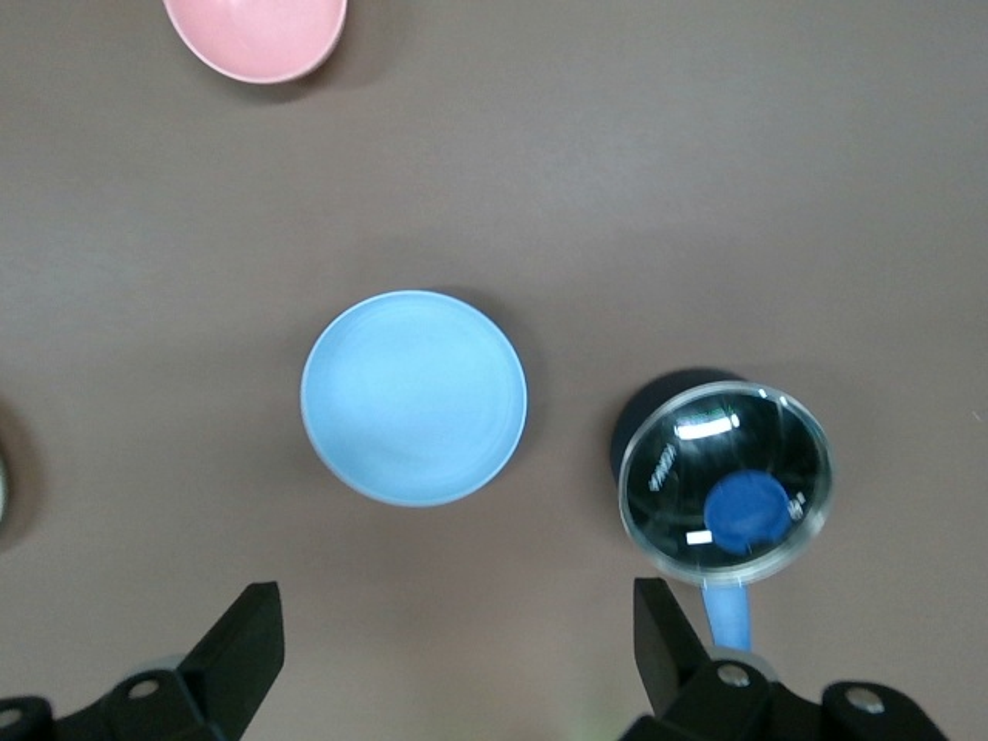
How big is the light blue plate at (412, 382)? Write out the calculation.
True size ≈ 19.7 cm
Opposite edges: (301, 398), (525, 398)
Size in the image = 525 - 301 = 224 px
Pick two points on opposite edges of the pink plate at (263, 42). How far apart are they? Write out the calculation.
True size ≈ 11.7 cm
Opposite edges: (184, 41), (337, 41)
Size in the image = 337 - 184 = 153 px
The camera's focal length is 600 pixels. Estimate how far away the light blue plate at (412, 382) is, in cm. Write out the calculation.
Distance = focal length * true size / size in the image = 600 * 19.7 / 224 = 52.8 cm
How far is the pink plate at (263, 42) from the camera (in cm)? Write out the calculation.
Distance = focal length * true size / size in the image = 600 * 11.7 / 153 = 45.9 cm
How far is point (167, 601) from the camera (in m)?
0.601
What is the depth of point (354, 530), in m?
0.582
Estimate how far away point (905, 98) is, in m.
0.482
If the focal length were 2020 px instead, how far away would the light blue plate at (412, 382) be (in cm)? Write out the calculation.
Distance = focal length * true size / size in the image = 2020 * 19.7 / 224 = 177.7 cm
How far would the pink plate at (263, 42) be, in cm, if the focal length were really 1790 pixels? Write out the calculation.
Distance = focal length * true size / size in the image = 1790 * 11.7 / 153 = 136.9 cm
